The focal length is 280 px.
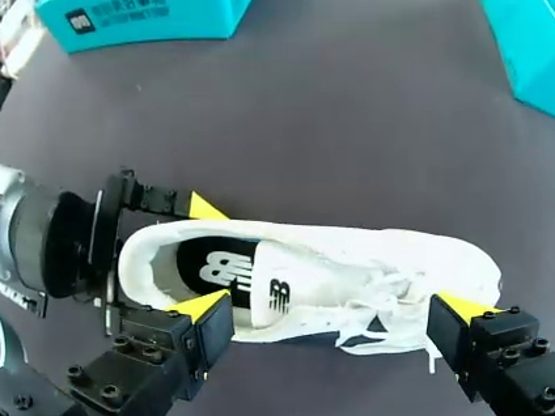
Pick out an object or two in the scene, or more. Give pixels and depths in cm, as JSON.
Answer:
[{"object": "dark insole", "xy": [238, 279], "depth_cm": 20.7}]

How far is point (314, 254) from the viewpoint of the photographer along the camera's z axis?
0.150 m

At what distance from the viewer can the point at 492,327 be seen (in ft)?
0.187

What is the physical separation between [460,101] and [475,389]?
32.9 centimetres

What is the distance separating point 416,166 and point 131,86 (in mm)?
366

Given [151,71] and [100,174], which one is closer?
[100,174]

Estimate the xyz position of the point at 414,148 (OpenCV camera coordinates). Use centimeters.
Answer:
(14.2, -6.3, 25.8)

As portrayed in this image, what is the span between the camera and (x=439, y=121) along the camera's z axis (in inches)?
10.35

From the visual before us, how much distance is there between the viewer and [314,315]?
0.457 feet

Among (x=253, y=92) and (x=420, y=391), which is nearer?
(x=420, y=391)

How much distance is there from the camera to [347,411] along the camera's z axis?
207 millimetres

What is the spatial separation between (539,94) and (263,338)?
448mm

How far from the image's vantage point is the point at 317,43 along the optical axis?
0.297m

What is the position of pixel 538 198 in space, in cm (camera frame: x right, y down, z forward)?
(32.4, -0.9, 23.0)

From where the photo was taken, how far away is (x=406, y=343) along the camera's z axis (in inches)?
6.57

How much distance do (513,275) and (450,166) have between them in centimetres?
14.9

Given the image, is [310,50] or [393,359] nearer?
[393,359]

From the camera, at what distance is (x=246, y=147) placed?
27.2cm
